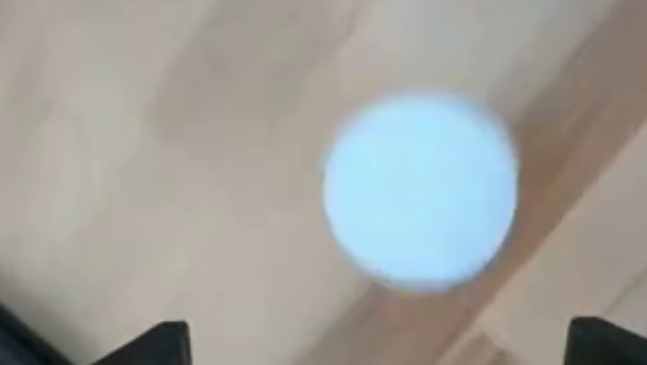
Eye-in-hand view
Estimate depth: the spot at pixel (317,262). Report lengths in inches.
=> 9.8 in.
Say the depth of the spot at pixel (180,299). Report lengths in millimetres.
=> 258 mm.
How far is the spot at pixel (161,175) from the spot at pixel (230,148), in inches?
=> 1.1 in.
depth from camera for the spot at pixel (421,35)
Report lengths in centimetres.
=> 23.6 cm.
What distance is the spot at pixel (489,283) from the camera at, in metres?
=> 0.238 m.
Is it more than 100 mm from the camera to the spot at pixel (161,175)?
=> Yep.
